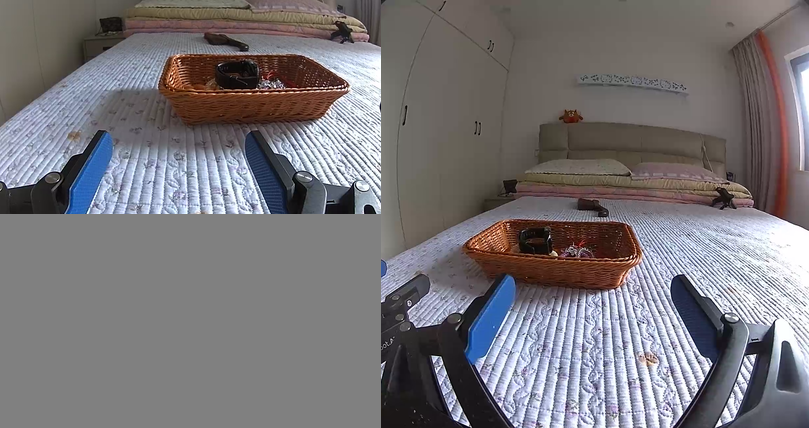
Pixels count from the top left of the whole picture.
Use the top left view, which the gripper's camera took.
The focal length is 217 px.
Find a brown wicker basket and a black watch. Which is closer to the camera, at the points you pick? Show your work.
Brown wicker basket: pixel (255, 107), depth ≈ 27.2 cm
Black watch: pixel (237, 74), depth ≈ 33.9 cm
Compare the depths: 27.2 < 33.9
Answer: brown wicker basket
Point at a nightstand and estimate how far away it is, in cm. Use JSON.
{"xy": [101, 44], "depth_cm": 170.4}
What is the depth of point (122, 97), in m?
0.388
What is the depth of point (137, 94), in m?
0.398
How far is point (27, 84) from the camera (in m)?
1.056
